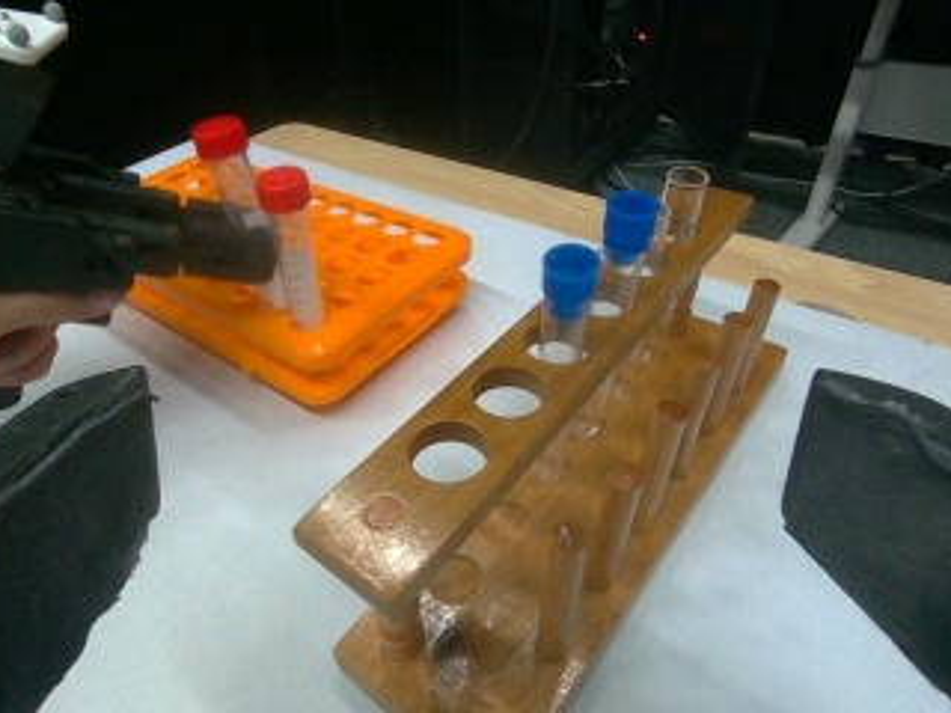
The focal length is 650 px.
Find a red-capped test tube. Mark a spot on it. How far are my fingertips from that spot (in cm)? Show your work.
Where the fingertips would meet: at (454, 393), depth ≈ 11.2 cm
Red-capped test tube: at (283, 188), depth ≈ 24.6 cm
Forward = object depth − fingertip depth = 24.6 − 11.2 = 13.4 cm
Right of the fingertips ≈ -5.4 cm
Down from the fingertips ≈ -7.0 cm
Straight-line distance = √(forward² + right² + down²) = √(13.4² + (-5.4)² + (-7.0)²) = 16.1 cm
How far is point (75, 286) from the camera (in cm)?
23.8
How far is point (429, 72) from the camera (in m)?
1.53
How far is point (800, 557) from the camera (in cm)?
23.8
